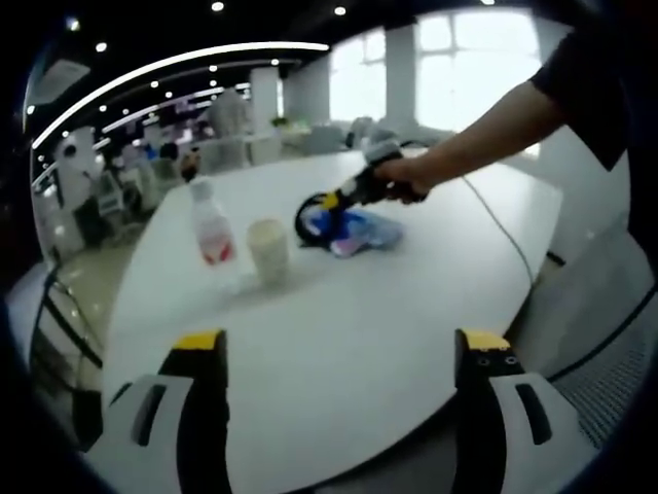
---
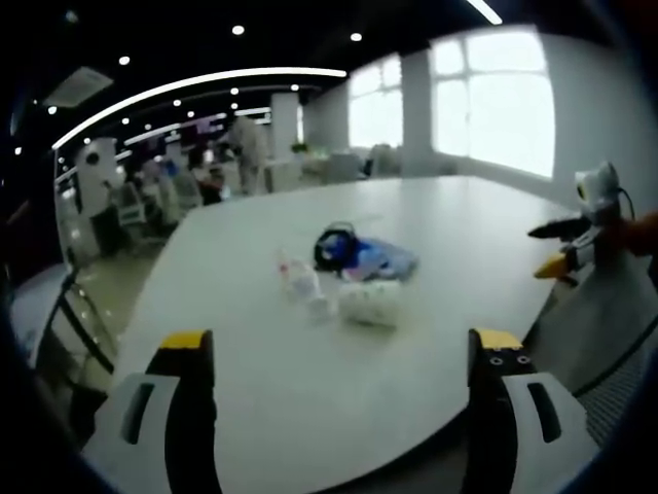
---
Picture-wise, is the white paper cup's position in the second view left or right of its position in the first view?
right
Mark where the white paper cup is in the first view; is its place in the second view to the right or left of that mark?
right
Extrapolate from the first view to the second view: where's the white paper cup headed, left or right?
right
